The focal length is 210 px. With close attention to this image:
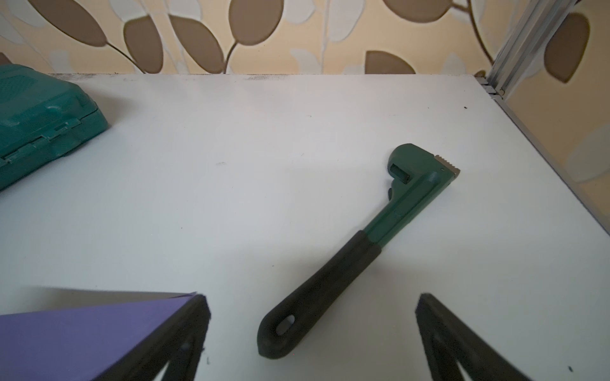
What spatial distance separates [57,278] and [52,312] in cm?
2.7

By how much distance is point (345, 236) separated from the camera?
18.9 cm

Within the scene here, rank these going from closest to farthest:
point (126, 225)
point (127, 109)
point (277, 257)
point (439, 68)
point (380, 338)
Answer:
1. point (380, 338)
2. point (277, 257)
3. point (126, 225)
4. point (127, 109)
5. point (439, 68)

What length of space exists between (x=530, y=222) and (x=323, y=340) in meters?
0.211

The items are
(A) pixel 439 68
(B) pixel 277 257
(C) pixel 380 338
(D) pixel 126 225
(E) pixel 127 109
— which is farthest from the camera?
(A) pixel 439 68

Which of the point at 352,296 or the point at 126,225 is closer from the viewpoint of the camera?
the point at 352,296

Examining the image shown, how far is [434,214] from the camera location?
20.2cm

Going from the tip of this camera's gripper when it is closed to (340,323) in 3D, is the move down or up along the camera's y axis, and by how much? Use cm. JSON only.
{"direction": "down", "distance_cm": 3.8}

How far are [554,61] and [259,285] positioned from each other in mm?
430

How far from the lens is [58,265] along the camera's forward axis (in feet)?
0.592

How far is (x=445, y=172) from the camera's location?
0.646 feet

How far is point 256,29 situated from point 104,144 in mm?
285

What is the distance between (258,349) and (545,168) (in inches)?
13.49

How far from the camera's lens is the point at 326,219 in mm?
200

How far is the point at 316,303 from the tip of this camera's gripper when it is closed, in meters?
0.065

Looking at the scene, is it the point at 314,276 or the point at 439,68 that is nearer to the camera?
the point at 314,276

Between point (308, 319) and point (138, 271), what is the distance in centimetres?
14.4

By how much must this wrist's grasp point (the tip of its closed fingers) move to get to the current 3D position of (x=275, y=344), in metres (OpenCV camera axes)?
(-0.020, 0.045, 0.044)

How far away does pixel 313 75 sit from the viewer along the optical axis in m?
0.394

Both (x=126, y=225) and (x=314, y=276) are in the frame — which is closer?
(x=314, y=276)

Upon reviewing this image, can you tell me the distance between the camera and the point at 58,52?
0.411 m

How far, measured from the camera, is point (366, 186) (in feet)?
0.734

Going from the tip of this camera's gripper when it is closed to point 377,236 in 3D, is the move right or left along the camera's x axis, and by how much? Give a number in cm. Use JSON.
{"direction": "right", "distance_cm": 6.1}

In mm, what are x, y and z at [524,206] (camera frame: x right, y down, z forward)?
(212, 17, 207)

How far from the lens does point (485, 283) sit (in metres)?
0.165

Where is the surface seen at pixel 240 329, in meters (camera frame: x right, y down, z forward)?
(-0.046, 0.092, 0.150)

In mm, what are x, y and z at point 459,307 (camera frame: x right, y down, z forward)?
(112, 81, 155)
